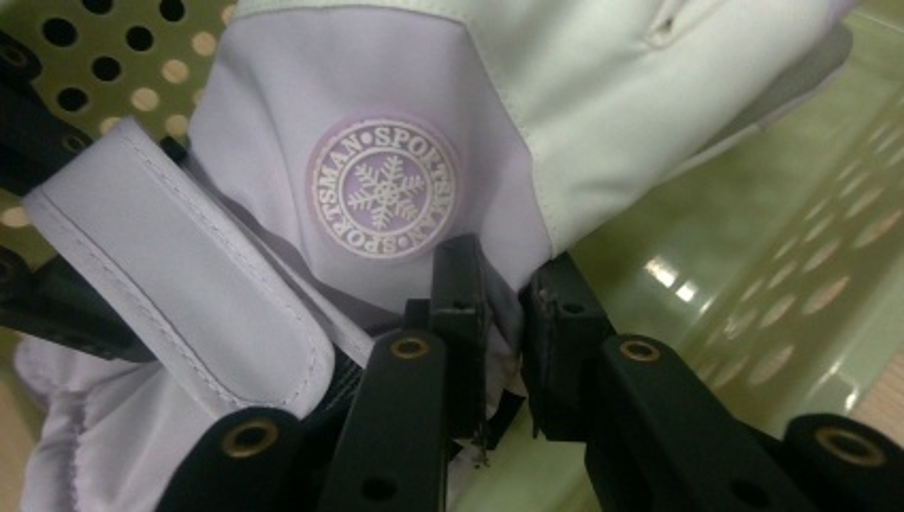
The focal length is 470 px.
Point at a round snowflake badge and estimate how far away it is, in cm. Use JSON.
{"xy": [384, 188], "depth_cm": 9.2}
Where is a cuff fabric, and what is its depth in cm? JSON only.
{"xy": [504, 310], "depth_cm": 9.6}
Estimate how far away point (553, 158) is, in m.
0.091
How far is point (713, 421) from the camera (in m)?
0.056
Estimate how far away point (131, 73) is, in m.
0.159
